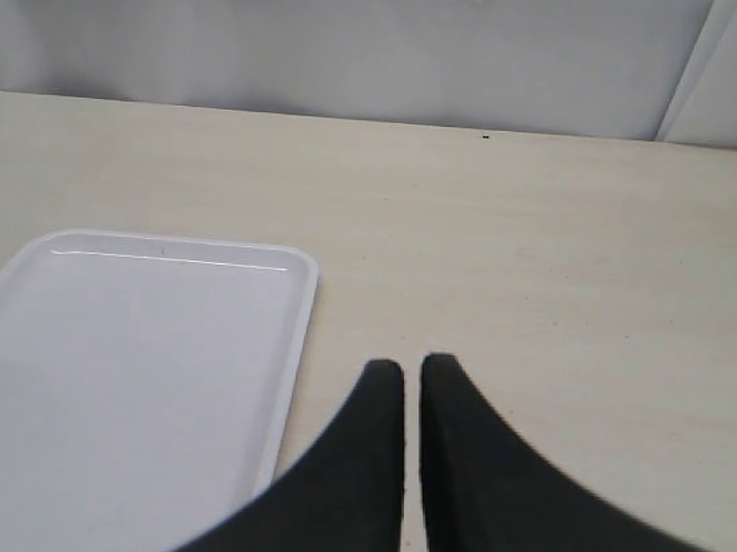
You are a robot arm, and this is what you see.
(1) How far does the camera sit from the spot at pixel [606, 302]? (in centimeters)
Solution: 45.0 centimeters
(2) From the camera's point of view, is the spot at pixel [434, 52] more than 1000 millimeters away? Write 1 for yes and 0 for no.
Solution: 0
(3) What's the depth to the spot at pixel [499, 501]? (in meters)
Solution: 0.069 meters
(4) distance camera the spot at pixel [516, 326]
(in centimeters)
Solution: 42.6 centimeters
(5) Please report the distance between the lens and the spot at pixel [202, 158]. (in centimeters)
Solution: 59.1 centimeters
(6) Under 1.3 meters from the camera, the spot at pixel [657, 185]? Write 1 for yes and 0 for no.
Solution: 1
